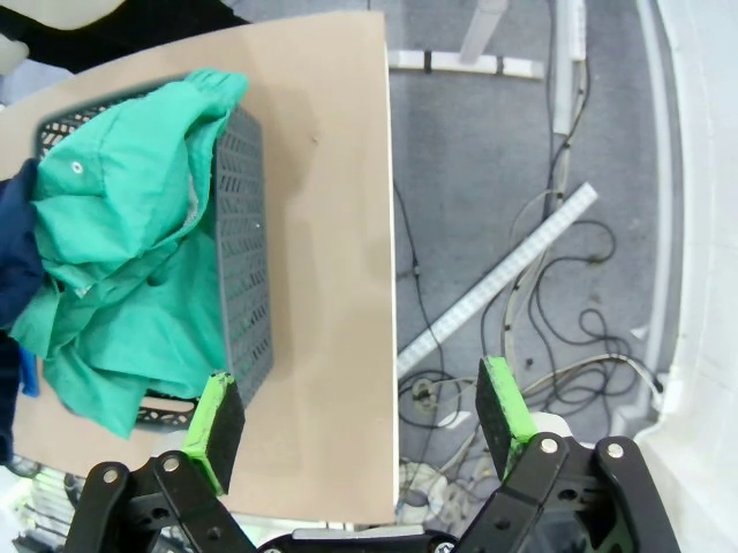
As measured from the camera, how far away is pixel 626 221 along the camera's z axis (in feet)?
4.026

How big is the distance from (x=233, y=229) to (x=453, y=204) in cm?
104.1

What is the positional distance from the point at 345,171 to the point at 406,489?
4.177 feet

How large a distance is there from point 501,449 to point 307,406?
36.7 cm

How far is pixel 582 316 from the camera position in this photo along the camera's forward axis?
129.4 centimetres

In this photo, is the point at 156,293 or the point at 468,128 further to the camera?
the point at 468,128

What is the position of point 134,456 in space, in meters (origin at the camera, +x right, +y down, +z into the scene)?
(-0.331, 0.243, 0.494)

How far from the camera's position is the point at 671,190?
1160 millimetres

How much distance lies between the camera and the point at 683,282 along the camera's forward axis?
114.7 cm

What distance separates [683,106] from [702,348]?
809 millimetres

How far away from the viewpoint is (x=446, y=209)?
1.281m

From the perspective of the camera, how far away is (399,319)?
1356 millimetres

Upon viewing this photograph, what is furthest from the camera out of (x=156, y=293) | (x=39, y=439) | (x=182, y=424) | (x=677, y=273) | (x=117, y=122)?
(x=677, y=273)

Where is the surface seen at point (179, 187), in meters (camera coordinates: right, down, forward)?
(-0.115, -0.059, 0.233)

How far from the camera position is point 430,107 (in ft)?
4.020

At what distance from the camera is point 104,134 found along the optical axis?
0.718 ft

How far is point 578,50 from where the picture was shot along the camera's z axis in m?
1.098

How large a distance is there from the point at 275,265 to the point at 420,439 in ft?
3.866

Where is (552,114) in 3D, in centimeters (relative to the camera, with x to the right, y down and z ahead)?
(59.5, -55.1, 119.3)

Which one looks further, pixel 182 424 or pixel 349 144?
pixel 349 144

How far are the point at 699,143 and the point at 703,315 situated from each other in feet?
1.815

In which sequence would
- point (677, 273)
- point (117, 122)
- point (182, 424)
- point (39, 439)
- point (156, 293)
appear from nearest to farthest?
point (117, 122) < point (156, 293) < point (182, 424) < point (39, 439) < point (677, 273)

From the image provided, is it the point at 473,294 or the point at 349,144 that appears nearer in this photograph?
the point at 349,144
